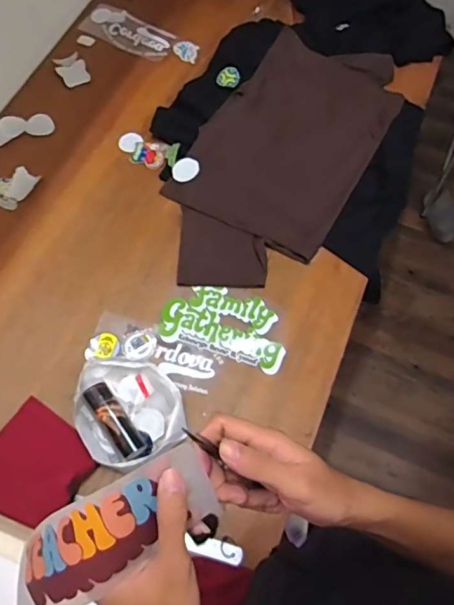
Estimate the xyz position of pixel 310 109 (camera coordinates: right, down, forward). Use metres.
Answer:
(0.185, -0.427, 1.111)

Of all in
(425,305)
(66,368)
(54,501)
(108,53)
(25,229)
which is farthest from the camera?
(425,305)

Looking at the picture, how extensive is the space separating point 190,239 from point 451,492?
4.022 ft

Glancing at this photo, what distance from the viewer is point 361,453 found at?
1586 mm

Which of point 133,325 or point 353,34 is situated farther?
point 353,34

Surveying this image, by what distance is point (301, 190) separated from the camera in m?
1.036

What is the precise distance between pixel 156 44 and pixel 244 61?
24.8 centimetres

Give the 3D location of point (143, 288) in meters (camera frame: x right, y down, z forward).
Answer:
(-0.163, -0.026, 0.952)

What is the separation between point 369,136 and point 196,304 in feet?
1.832

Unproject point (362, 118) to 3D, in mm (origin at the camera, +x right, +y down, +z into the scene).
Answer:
(304, -411, 1120)

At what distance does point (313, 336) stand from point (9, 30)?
3.124 ft

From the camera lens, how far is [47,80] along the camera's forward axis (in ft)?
3.928

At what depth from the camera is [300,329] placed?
3.085 ft

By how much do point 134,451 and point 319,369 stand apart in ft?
1.201

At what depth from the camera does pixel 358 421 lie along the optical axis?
1.641 m

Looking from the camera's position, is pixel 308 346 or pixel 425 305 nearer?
pixel 308 346

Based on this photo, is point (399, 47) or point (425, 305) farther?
point (425, 305)

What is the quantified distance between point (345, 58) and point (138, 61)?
49.6cm

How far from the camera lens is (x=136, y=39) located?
4.180 feet

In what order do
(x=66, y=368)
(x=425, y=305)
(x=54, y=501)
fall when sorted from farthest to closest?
1. (x=425, y=305)
2. (x=66, y=368)
3. (x=54, y=501)

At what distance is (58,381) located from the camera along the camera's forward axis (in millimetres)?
871

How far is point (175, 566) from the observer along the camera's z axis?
0.307 m

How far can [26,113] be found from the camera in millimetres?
1149
